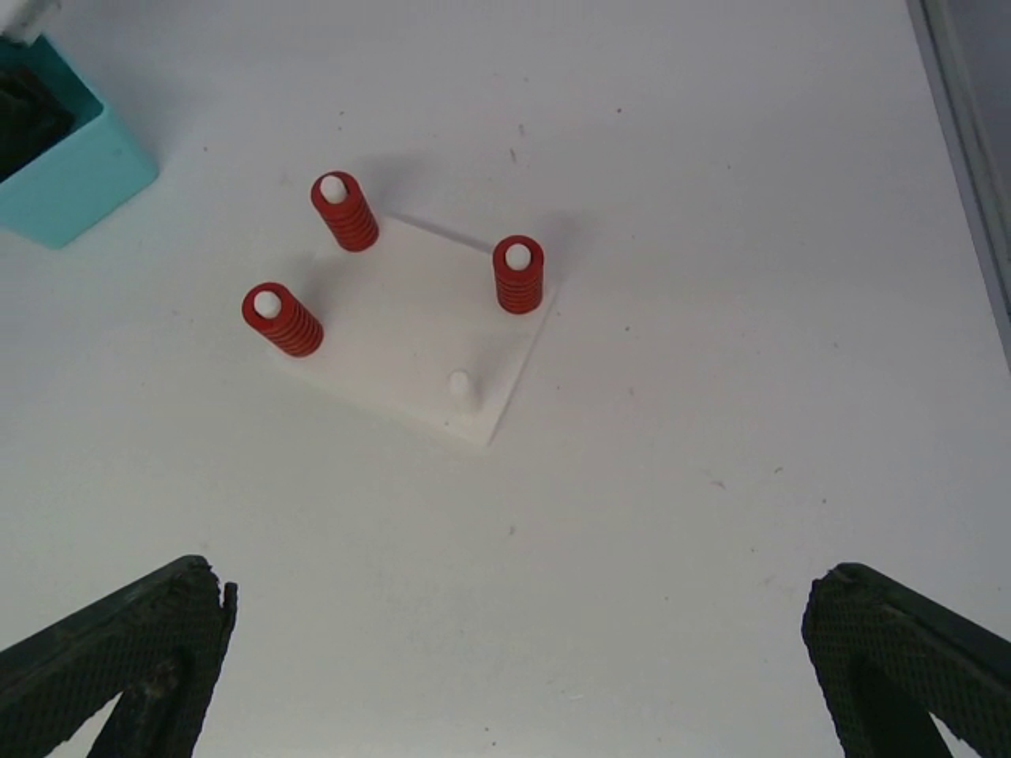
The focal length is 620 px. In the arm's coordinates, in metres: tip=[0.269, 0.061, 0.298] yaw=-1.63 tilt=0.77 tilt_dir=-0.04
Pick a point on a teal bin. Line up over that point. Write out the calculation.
Teal bin: pixel (97, 166)
Going straight down, the gripper lands at: (522, 583)
Gap right in the picture ≈ -0.277 m
Gap up in the picture ≈ 0.263 m
Picture right, in the arm's axes = (cos(yaw), sin(yaw)) = (cos(-1.63), sin(-1.63)) = (-0.059, -0.998)
Picture up, in the arm's axes = (-sin(yaw), cos(yaw)) = (0.998, -0.059)
Move = gap right × picture right + gap up × picture up = -0.277 × (-0.059, -0.998) + 0.263 × (0.998, -0.059) = (0.279, 0.261) m
Target = tip + move = (0.269, 0.061) + (0.279, 0.261) = (0.548, 0.322) m
Distance to move = √(0.279² + 0.261²) = 0.382 m
Lined up before the move (within 0.02 m)? 0.382 ≥ 0.02, so no
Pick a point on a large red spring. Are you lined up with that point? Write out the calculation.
Large red spring: pixel (517, 259)
Going straight down, the gripper lands at: (522, 583)
Gap right in the picture ≈ 0.000 m
Gap up in the picture ≈ 0.178 m
Picture right, in the arm's axes = (cos(yaw), sin(yaw)) = (cos(-1.63), sin(-1.63)) = (-0.059, -0.998)
Picture up, in the arm's axes = (-sin(yaw), cos(yaw)) = (0.998, -0.059)
Move = gap right × picture right + gap up × picture up = 0.000 × (-0.059, -0.998) + 0.178 × (0.998, -0.059) = (0.178, -0.011) m
Target = tip + move = (0.269, 0.061) + (0.178, -0.011) = (0.447, 0.050) m
Distance to move = √(0.178² + (-0.011)²) = 0.178 m
Lined up (within 0.02 m)? 0.178 ≥ 0.02, so no
